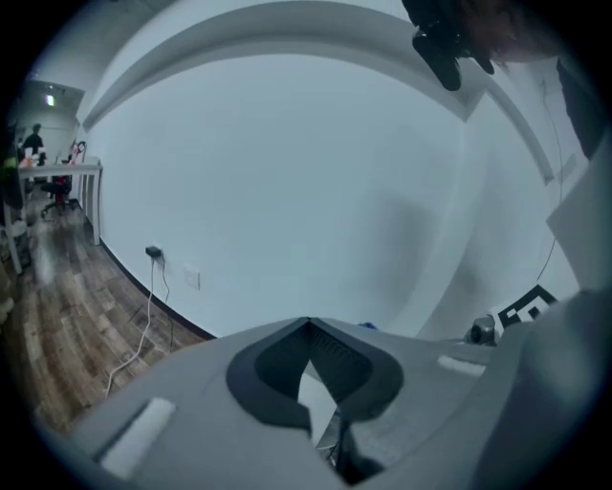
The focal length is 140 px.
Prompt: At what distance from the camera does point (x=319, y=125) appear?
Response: 34.7 centimetres

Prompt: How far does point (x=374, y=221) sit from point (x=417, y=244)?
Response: 16.9 centimetres

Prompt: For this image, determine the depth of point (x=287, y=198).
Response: 40.5 centimetres

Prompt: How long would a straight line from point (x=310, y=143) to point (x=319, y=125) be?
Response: 6.2 centimetres

